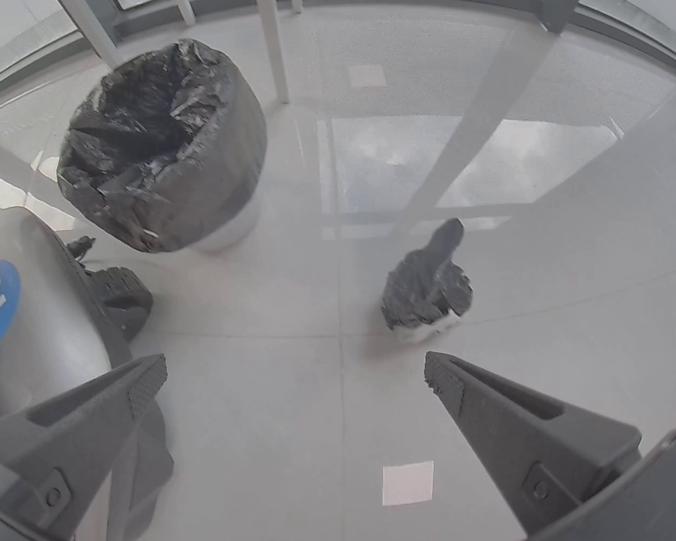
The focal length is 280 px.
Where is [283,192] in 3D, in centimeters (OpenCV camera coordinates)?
(-9.3, -13.4, 45.7)

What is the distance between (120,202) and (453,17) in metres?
0.968

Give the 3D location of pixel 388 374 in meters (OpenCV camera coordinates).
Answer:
(0.074, 0.151, 0.400)

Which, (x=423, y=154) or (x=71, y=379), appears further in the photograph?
(x=423, y=154)

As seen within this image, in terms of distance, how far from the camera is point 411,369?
1.318 feet

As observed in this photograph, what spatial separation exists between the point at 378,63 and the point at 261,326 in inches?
24.24

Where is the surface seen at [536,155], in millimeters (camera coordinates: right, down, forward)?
(424, -217, 489)

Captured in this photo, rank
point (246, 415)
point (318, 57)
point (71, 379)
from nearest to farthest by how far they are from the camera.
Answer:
point (71, 379) → point (246, 415) → point (318, 57)

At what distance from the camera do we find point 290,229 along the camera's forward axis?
1.452 feet

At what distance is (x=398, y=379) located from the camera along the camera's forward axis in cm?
39.9

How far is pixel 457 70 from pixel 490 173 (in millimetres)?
296

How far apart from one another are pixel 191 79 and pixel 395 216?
0.356m

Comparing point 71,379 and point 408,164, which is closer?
point 71,379

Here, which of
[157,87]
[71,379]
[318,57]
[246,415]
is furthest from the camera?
[318,57]

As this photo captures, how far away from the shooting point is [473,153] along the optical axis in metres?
0.482

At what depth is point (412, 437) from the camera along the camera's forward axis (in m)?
0.381

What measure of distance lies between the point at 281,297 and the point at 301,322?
49mm

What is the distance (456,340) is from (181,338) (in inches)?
16.59

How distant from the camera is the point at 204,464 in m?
0.358

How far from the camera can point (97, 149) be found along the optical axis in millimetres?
231

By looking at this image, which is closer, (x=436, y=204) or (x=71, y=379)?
(x=71, y=379)

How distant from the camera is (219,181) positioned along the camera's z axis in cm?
22.6

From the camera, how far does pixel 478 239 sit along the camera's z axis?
44.4 cm
